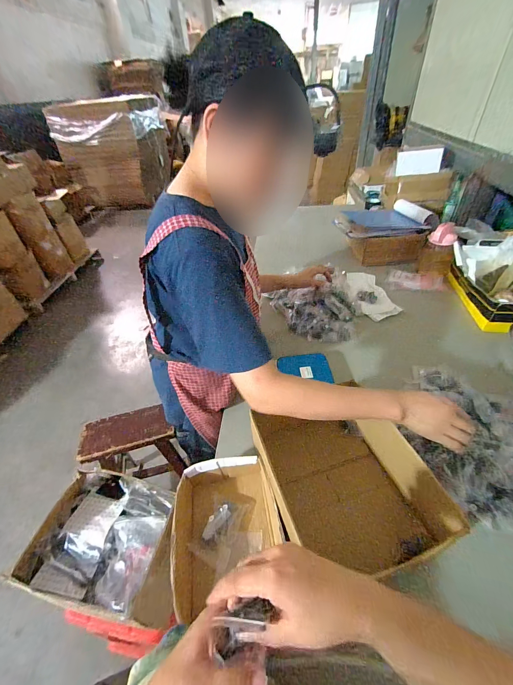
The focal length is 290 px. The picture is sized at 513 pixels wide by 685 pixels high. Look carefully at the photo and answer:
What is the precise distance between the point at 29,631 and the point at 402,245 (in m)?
2.12

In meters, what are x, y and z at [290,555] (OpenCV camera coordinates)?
(0.034, 0.207, 0.279)

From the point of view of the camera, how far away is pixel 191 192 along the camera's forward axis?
0.52 m

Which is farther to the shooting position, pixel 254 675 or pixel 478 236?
pixel 478 236

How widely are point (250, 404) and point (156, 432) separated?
72.1 centimetres

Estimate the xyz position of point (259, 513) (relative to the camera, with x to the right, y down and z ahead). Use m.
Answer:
(0.006, 0.331, 0.555)

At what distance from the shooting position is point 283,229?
1628 mm

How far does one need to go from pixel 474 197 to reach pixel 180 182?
144.2 cm

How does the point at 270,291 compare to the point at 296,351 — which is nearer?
the point at 296,351

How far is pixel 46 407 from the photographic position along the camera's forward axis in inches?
68.28

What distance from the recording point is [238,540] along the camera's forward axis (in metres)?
0.52

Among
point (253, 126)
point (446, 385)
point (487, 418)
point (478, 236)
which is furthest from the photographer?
point (478, 236)

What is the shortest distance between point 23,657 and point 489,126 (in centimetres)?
277.2

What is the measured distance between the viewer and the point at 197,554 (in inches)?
19.92

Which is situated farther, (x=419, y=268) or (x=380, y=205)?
(x=380, y=205)

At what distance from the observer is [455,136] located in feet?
4.76

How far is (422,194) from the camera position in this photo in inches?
61.52

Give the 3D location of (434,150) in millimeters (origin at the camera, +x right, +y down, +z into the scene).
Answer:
(859, -925, 1382)

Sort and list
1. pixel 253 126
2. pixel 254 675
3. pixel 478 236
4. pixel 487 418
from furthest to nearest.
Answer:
pixel 478 236 → pixel 487 418 → pixel 253 126 → pixel 254 675

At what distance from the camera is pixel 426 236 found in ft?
3.77

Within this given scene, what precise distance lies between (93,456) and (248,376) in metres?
0.83

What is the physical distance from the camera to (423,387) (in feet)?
2.33

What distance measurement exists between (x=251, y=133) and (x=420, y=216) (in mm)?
1059
